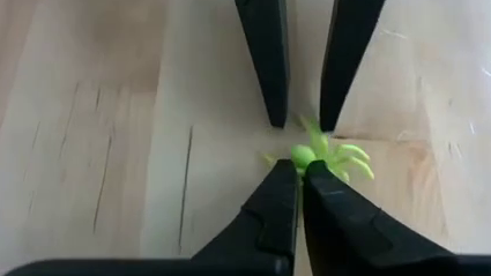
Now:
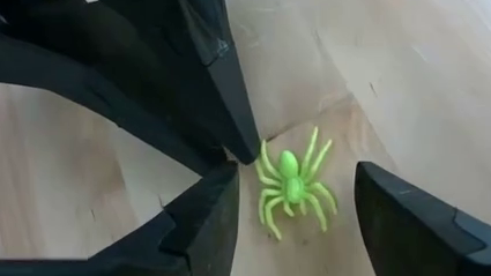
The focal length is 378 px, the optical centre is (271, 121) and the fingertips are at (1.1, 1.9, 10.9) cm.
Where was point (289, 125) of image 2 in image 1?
[363, 135]
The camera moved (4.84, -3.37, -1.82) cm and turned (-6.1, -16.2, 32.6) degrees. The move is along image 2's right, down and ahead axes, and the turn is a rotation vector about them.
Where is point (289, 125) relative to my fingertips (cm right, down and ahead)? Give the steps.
Match in image 1: (363, 135)
Lens distortion: small
With the camera's turn undone = (363, 135) rotated by (6.1, 16.2, -32.6) degrees = (463, 5)
Parallax in x = 463 - 289 = 174 px
Pixels from centre = 463 - 271 = 192 px
Depth = (focal length * move right - pixels from centre * move ahead) / parallax = (378 * 4.84 - 192 * (-1.82)) / 174 = (1829.52 - (-349.44)) / 174 = 2178.96 / 174 = 12.5 cm
Right of the camera = (x - centre x) * depth / focal length = (289 - 271) * 12.5 / 378 = 0.6 cm
Down from the camera = (y - centre y) * depth / focal length = (125 - 121) * 12.5 / 378 = 0.1 cm
From the fingertips = (right, down, depth) - fingertips = (0.6, 0.1, 12.5) - (1.1, 1.9, 10.9) = (-0.5, -1.8, 1.6) cm
If I closed now, would that point be between the fingertips? no
